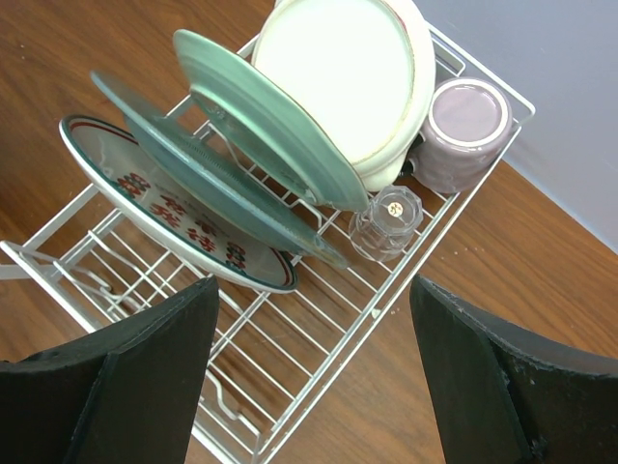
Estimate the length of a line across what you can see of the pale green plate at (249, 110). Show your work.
True size ≈ 17.9 cm
Edges: (174, 43), (363, 210)
Size in the image = sqrt((363 - 174)^2 + (210 - 43)^2) = 252 px
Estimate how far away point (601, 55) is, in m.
0.333
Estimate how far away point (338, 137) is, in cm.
35.5
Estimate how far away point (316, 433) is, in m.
0.390
